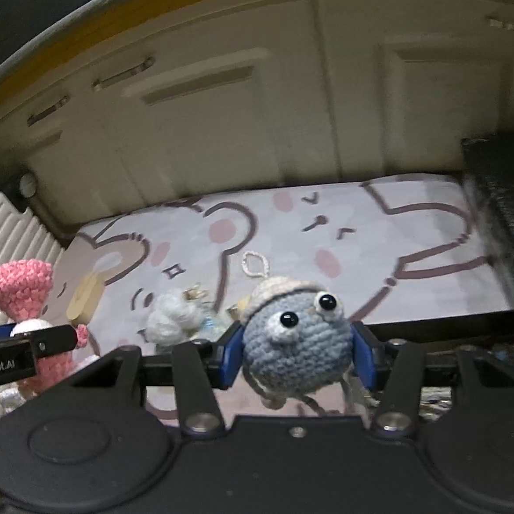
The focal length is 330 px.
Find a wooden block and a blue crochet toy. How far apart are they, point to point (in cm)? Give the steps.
Wooden block: at (90, 291), depth ≈ 42.5 cm
Blue crochet toy: at (297, 340), depth ≈ 10.9 cm
Offset across the image ≈ 32.3 cm
Depth offset = 42.5 − 10.9 = 31.6 cm
Distance = √(offset across the image² + depth offset²) = √(32.3² + 31.6²) = 45.2 cm
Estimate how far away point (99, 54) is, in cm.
31.7
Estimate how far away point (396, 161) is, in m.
0.481
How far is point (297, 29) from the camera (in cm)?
32.8
